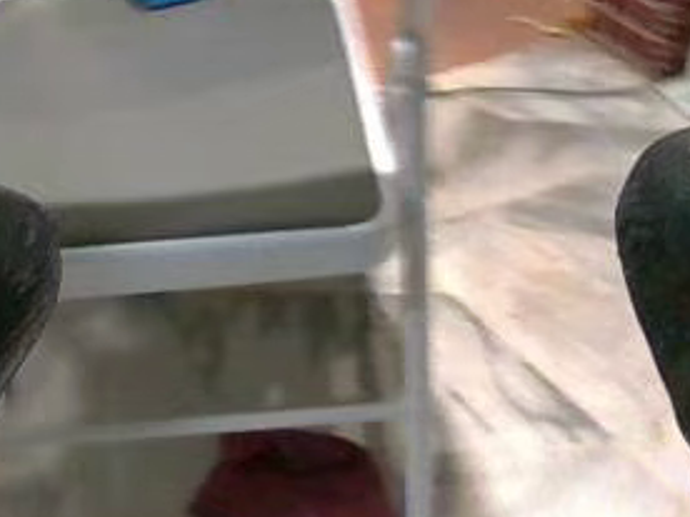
The distance from the camera to the dark red rag seen at 308,495 comes out to 99.5 cm.
In this photo, of the spot at 421,273 and the spot at 626,201, the one closer to the camera is the spot at 626,201.
The photo places the spot at 361,500 at a depth of 99.2 cm.
Along the camera's viewing axis, the spot at 543,308 is 120.6 cm out.
The dark red rag seen at 308,495 lies at a distance from the spot at 461,348 of about 26.2 cm.
Relative to the camera, the spot at 461,348 sits at a depth of 115.8 cm.
Of the spot at 663,98 and the spot at 368,83, nearest the camera position is the spot at 368,83.
